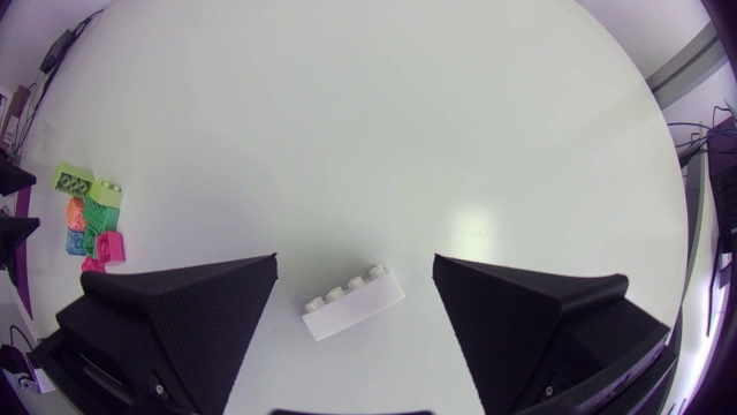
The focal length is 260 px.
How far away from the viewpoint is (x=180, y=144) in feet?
0.681

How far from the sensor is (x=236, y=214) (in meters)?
0.192

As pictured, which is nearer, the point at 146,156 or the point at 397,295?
the point at 397,295

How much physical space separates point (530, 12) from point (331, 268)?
0.406 metres

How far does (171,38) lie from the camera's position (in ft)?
0.803

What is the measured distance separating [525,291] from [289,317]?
0.167 meters

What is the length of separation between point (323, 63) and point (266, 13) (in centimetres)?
12.1

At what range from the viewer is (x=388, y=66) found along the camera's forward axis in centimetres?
21.6

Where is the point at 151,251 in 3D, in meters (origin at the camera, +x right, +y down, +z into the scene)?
(-0.197, 0.055, 0.187)

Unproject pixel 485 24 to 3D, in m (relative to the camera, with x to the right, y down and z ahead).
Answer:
(0.146, -0.195, 0.230)

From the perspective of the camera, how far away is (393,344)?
16.9 cm

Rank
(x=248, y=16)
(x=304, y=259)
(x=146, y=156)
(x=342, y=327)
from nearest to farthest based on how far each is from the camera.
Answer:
1. (x=342, y=327)
2. (x=304, y=259)
3. (x=146, y=156)
4. (x=248, y=16)

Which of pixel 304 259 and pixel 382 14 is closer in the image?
pixel 304 259

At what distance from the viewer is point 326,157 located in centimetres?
19.9

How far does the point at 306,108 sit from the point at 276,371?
21.7 centimetres

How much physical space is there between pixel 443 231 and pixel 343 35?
0.204 m

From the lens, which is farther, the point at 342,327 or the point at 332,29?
the point at 332,29

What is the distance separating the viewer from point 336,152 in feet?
0.656

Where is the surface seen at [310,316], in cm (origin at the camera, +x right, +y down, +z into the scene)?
(-3.0, 7.5, 14.6)

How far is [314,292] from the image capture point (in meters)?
0.179

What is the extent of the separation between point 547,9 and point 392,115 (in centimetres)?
34.2

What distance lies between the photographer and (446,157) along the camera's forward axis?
0.197m

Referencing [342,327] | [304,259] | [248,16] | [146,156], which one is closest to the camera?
[342,327]
